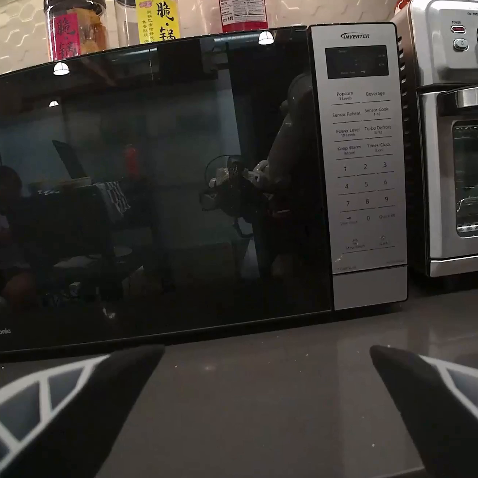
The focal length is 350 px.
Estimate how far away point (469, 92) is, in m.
0.326
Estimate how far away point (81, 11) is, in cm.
45.7
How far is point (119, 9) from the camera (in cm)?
46.5
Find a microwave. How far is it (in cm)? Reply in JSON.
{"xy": [215, 181], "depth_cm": 34.0}
